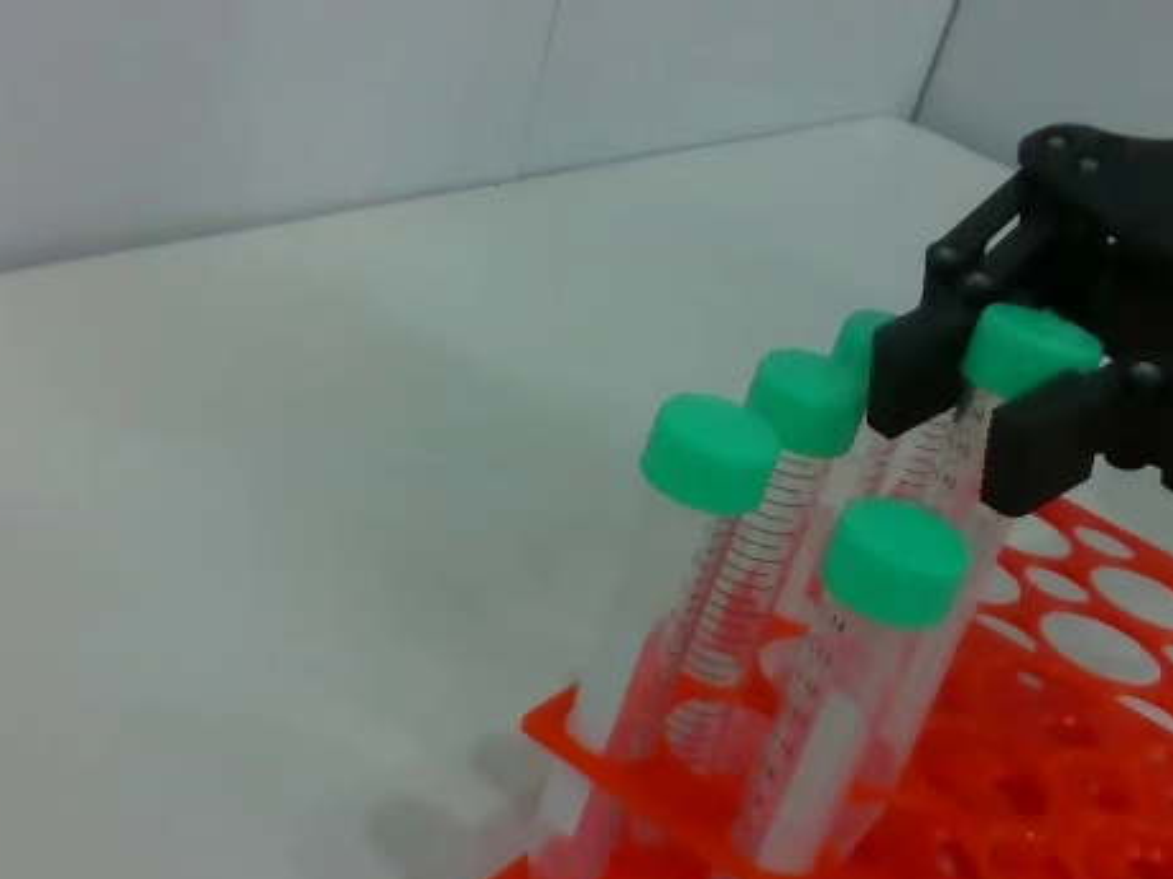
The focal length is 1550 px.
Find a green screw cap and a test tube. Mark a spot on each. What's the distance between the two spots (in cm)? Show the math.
Green screw cap: pixel (896, 561), depth ≈ 23.4 cm
Test tube: pixel (707, 452), depth ≈ 24.8 cm
Gap in the image plane ≈ 3.3 cm
Depth gap = 24.8 - 23.4 = 1.4 cm
Straight-line distance = √(gap in the image plane² + depth gap²) = √(3.3² + 1.4²) = 3.6 cm
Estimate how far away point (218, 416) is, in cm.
44.1
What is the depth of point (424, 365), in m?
0.503
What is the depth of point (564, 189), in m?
0.673
